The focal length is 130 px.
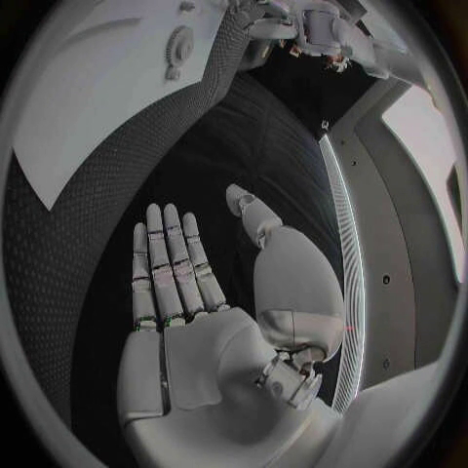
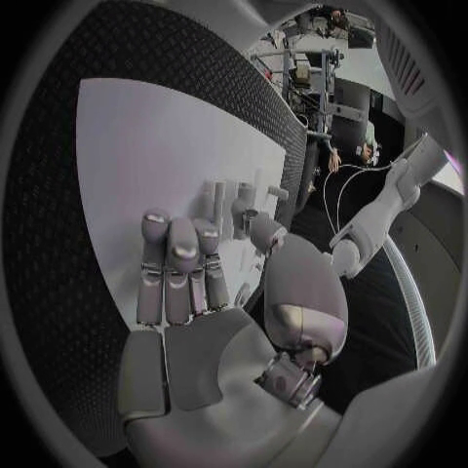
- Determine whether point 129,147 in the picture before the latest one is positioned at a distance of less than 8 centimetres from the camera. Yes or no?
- no
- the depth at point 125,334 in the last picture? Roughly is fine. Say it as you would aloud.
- ten centimetres
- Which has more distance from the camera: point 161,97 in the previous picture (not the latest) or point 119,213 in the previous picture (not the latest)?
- point 119,213 in the previous picture (not the latest)
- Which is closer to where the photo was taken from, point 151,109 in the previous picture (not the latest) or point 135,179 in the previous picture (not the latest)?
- point 151,109 in the previous picture (not the latest)
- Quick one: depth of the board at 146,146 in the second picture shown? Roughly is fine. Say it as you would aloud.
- eight centimetres
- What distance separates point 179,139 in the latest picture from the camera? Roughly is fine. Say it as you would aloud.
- ten centimetres
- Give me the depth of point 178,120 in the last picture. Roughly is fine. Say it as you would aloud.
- nine centimetres
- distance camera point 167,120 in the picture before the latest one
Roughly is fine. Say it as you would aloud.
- twenty-four centimetres
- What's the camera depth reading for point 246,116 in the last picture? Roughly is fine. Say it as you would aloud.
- sixteen centimetres
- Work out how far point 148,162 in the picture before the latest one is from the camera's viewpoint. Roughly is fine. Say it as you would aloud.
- twenty-six centimetres
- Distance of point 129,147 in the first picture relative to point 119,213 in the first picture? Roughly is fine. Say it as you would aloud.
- twelve centimetres
